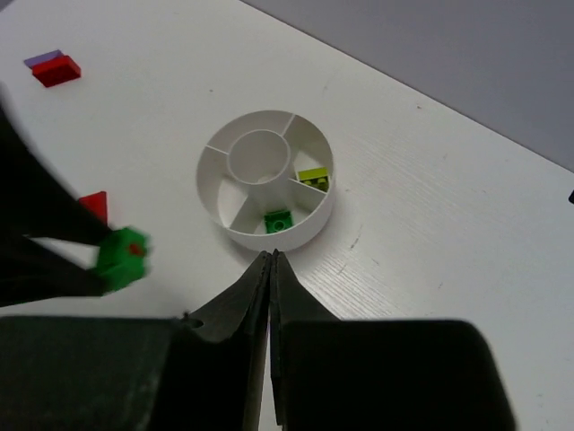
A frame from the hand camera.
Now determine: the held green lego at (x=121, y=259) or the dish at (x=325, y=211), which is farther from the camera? dish
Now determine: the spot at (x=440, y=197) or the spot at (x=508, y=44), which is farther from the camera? spot at (x=440, y=197)
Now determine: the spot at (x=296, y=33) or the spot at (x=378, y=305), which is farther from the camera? spot at (x=296, y=33)
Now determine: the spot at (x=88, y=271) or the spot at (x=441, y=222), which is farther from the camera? spot at (x=441, y=222)
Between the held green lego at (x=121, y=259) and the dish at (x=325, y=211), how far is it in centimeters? 20.8
